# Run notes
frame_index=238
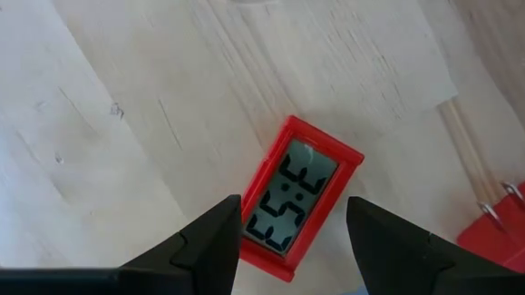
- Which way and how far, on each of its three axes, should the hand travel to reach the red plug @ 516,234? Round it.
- right 0.09 meters, then down 0.02 meters, then forward 0.01 meters
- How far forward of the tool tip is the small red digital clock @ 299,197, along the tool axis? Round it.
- 0.02 meters
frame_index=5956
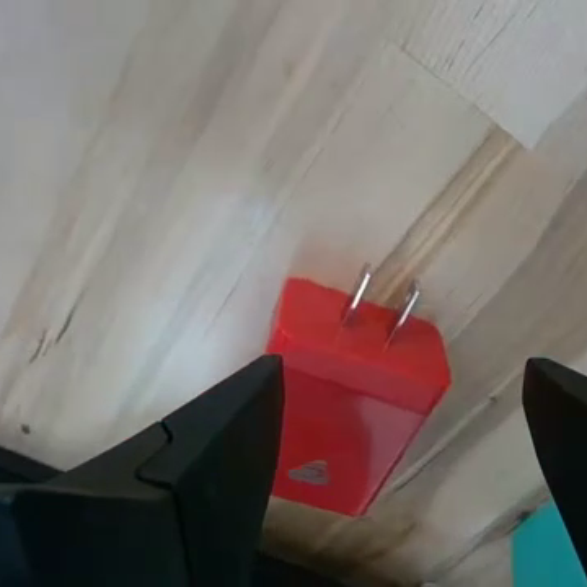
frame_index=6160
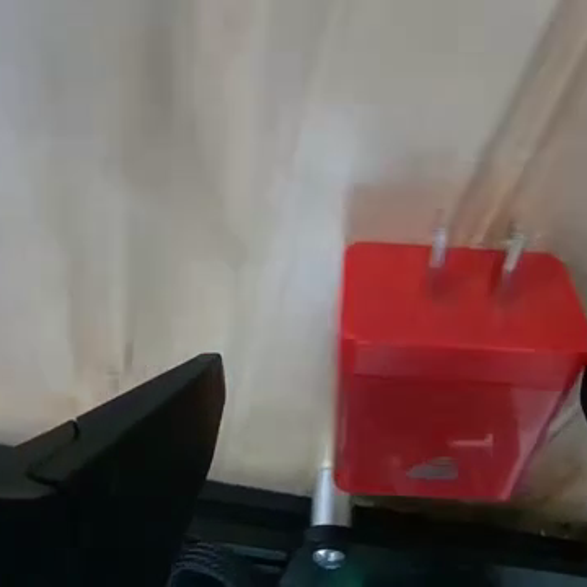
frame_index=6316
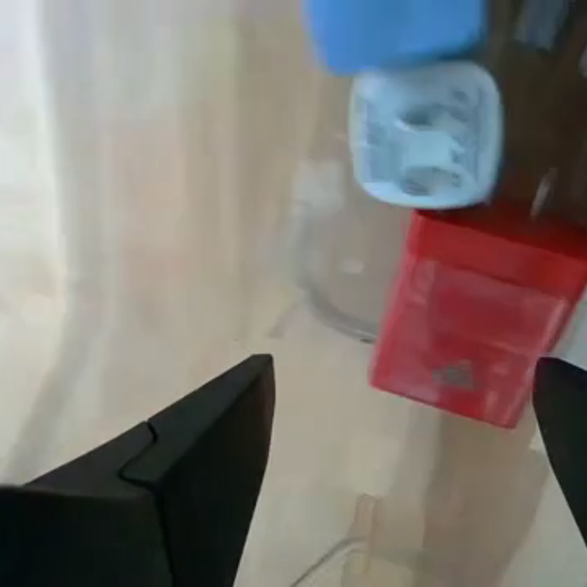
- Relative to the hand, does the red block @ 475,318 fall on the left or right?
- right
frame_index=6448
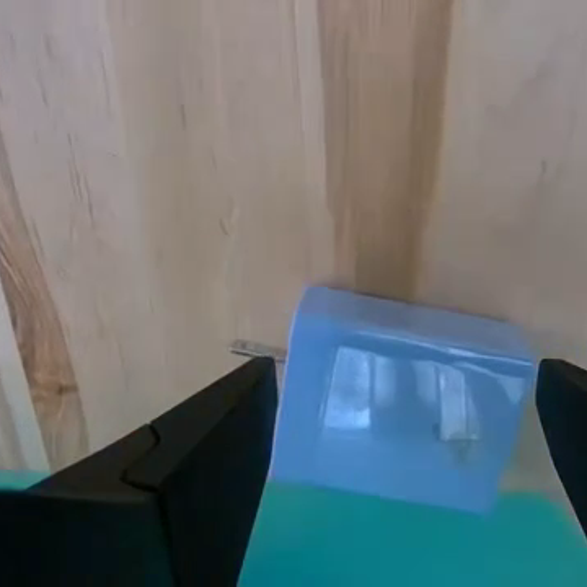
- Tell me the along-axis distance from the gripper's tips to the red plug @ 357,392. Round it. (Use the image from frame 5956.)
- 0.02 meters
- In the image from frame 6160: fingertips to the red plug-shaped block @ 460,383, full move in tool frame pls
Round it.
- right 0.01 meters, then up 0.01 meters, then back 0.01 meters
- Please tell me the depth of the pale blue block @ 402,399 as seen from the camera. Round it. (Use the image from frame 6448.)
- 0.13 meters
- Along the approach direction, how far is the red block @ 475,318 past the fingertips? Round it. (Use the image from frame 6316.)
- 0.03 meters
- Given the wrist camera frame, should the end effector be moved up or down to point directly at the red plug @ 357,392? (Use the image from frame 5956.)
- down
